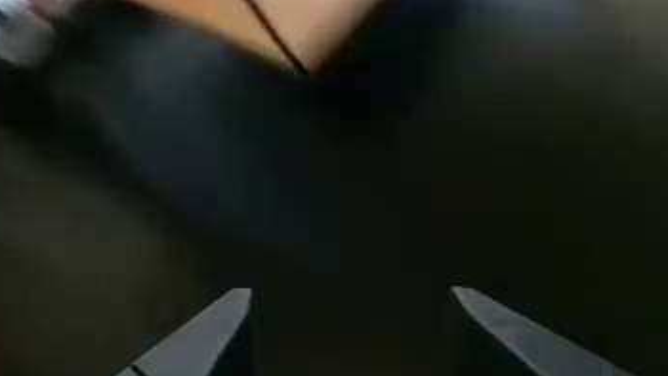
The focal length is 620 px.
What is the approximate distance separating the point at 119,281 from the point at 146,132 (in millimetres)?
115

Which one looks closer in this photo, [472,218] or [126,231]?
[472,218]

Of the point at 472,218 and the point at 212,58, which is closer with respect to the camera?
the point at 472,218

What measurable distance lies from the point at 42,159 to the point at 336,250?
0.920ft

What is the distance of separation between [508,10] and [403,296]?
17.0 cm

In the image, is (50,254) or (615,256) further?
(50,254)

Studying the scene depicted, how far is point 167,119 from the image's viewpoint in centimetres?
42.3

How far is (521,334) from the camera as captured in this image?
8.6cm

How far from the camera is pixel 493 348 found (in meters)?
0.09

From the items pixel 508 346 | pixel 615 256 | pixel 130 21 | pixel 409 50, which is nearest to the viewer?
pixel 508 346

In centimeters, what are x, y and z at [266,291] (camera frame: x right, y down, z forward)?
(-3.4, 5.2, 31.0)

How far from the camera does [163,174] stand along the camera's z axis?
0.39m

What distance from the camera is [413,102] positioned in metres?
0.34

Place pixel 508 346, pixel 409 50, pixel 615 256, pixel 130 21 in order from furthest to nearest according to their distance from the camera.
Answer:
pixel 130 21 > pixel 409 50 > pixel 615 256 > pixel 508 346

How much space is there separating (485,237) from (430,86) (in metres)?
0.10

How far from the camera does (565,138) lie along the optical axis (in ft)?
0.94

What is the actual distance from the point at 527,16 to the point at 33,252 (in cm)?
33.9

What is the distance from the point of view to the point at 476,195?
29.0cm

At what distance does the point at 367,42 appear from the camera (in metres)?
0.38

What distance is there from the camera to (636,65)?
0.957 ft

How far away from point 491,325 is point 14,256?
16.00 inches

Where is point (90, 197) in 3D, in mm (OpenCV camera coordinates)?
(-164, 7, 412)

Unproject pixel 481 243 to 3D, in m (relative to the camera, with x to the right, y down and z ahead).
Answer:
(0.065, 0.025, 0.276)
